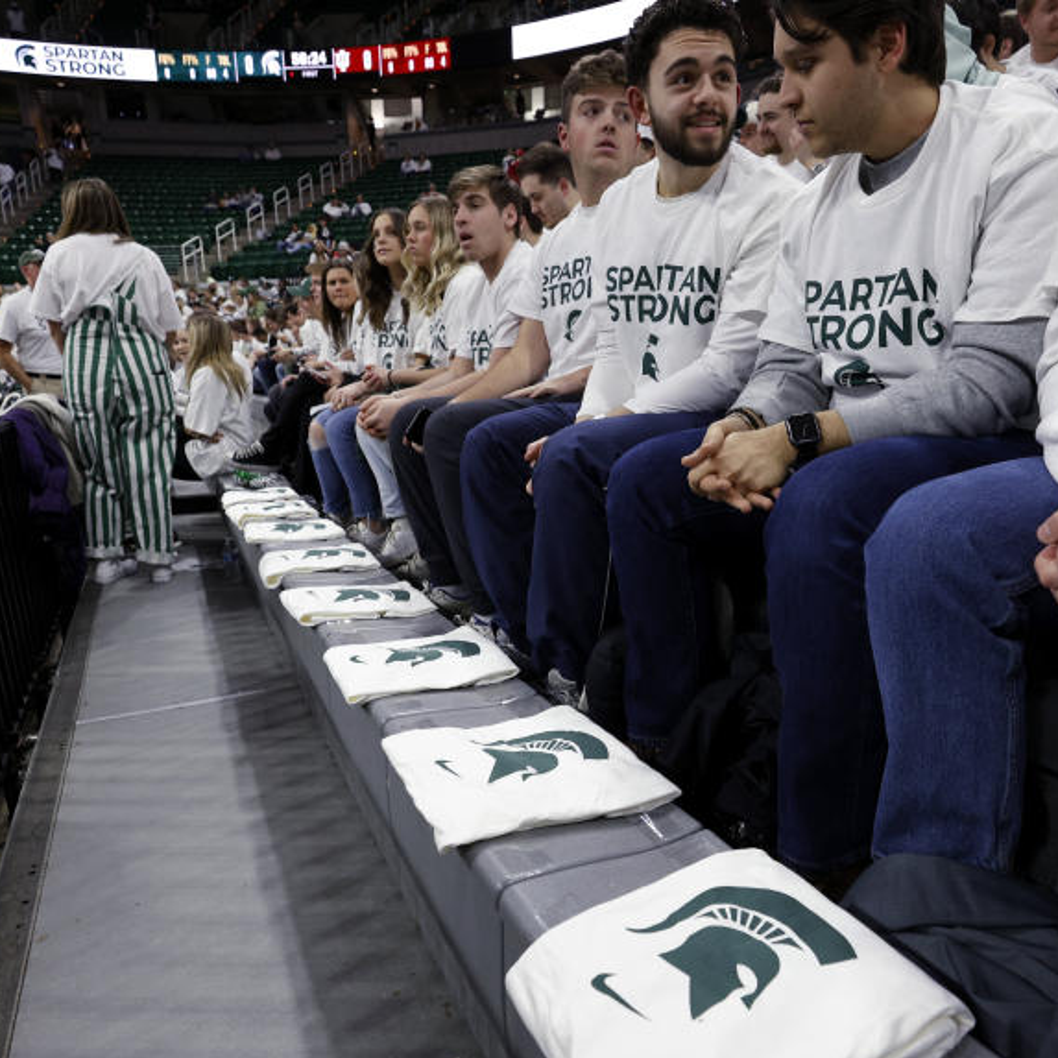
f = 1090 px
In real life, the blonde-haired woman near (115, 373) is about 1.63 meters long.
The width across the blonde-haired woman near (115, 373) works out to 0.40 meters.
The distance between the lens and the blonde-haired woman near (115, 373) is 4.36 meters.
